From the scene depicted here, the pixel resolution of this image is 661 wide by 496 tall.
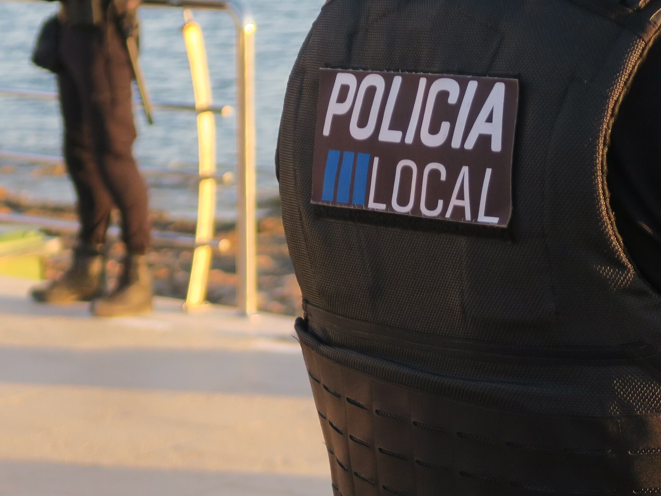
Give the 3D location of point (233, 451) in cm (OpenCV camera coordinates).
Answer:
(-29, 62, 443)

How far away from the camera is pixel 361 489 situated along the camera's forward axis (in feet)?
4.69

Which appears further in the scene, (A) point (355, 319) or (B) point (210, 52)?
(B) point (210, 52)

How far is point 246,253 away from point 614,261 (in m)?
4.82

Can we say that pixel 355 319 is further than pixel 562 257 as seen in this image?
Yes

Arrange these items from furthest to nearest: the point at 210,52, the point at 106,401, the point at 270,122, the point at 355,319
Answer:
the point at 210,52 → the point at 270,122 → the point at 106,401 → the point at 355,319

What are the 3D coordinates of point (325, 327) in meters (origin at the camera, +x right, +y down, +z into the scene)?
(0.00, 0.08, 1.45)

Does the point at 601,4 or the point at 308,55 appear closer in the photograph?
the point at 601,4

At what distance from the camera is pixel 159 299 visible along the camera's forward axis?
6.30 meters

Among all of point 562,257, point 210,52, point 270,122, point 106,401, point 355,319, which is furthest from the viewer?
point 210,52

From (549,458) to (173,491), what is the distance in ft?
9.98

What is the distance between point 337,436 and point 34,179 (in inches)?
536

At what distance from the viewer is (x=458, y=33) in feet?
4.15

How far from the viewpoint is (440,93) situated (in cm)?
126

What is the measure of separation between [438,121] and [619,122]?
0.19 m

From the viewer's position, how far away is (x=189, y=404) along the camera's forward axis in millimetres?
4863

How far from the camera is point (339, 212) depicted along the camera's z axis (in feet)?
4.46

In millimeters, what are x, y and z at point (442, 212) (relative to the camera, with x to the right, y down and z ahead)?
(95, -31, 1244)

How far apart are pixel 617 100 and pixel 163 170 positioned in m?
6.54

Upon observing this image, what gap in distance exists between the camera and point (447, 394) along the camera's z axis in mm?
1267

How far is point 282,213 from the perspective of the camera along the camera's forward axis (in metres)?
1.43

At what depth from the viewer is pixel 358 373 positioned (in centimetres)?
137

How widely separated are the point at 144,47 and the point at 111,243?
51.7 ft
